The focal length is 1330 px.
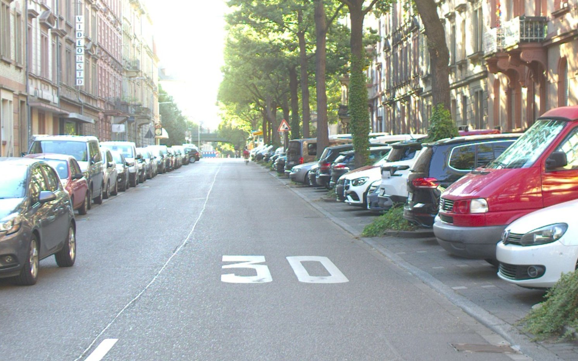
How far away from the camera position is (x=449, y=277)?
53.0 ft

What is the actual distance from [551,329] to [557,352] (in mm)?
471

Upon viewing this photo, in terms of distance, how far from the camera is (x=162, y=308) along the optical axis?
13243 millimetres

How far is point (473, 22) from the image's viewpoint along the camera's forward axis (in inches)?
2420

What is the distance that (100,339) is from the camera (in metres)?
11.0

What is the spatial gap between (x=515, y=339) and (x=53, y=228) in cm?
672

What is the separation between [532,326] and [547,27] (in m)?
34.5

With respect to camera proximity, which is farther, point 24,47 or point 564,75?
point 24,47

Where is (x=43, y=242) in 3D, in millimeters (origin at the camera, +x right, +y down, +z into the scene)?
(-2826, 710, 15314)

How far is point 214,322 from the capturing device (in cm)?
1226

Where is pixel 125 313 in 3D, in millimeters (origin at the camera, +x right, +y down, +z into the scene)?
(-1588, 1283, 12969)

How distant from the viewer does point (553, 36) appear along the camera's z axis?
44501 mm

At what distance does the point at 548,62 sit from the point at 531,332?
3629 cm

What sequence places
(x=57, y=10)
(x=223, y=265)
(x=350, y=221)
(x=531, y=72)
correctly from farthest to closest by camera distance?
(x=57, y=10) > (x=531, y=72) > (x=350, y=221) > (x=223, y=265)

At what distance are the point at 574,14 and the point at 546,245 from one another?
100 feet

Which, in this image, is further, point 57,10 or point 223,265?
point 57,10

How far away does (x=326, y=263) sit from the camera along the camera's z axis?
18.3 m

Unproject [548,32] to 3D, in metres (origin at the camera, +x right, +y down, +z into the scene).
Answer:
(8.62, -4.90, 44.44)

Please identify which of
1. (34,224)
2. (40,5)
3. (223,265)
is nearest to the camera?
(34,224)

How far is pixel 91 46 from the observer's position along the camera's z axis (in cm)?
7832

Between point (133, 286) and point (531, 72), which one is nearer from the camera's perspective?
point (133, 286)

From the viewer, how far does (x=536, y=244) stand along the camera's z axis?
1279cm

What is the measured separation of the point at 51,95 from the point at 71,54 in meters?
9.85
